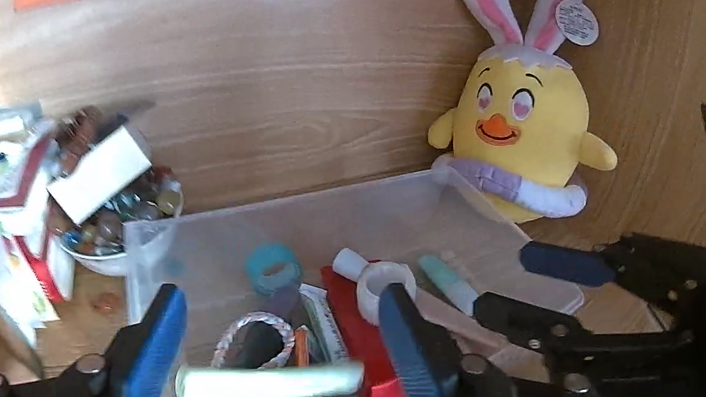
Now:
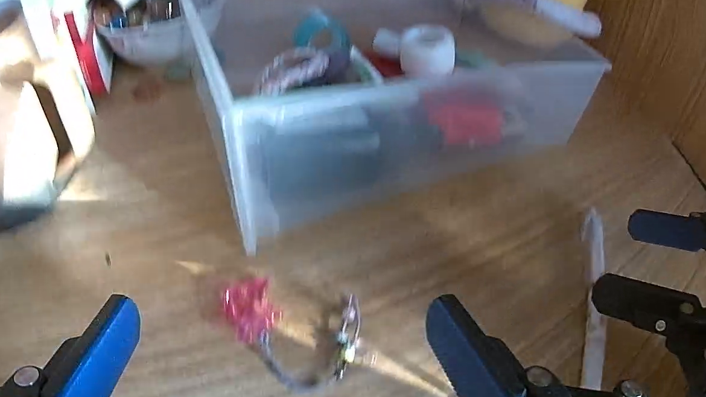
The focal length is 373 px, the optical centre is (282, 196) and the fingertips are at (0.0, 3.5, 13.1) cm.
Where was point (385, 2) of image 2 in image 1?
[349, 213]
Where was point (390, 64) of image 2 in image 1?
[346, 285]
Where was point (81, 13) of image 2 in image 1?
[34, 231]
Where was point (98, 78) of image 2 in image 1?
[57, 293]
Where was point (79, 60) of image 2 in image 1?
[37, 277]
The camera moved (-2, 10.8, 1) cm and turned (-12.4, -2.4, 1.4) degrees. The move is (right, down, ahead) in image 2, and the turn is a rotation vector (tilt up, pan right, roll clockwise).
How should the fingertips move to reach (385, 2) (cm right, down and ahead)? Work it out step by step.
Match in image 1: (349, 213)
Lens distortion: too large to triangulate
Estimated depth ~ 25.9 cm
Right of the camera ~ 8.2 cm
Down from the camera ~ -15.4 cm
From the fingertips = (right, down, depth) - fingertips = (8.2, -15.4, 25.9) - (0.0, 3.5, 13.1) = (8.2, -18.9, 12.8) cm
Is that point where the fingertips would close? no
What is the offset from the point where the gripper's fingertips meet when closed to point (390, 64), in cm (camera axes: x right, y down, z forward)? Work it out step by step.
Match in image 1: (346, 285)
Lens distortion: too large to triangulate
Estimated depth ~ 25.6 cm
Right of the camera ~ 8.0 cm
Down from the camera ~ -9.8 cm
From the fingertips = (right, down, depth) - fingertips = (8.0, -9.8, 25.6) - (0.0, 3.5, 13.1) = (8.0, -13.3, 12.5) cm
Is that point where the fingertips would close? no
